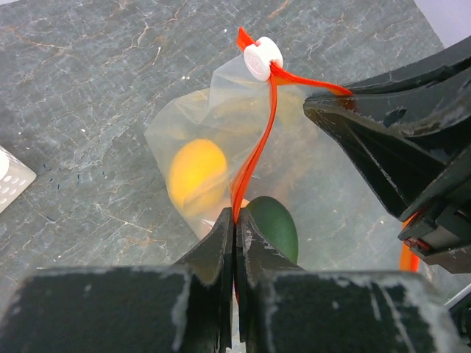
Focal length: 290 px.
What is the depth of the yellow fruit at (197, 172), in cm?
40.6
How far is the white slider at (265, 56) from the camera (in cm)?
12.5
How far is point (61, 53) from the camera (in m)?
0.413
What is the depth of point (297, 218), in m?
0.421
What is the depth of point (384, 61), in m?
0.504
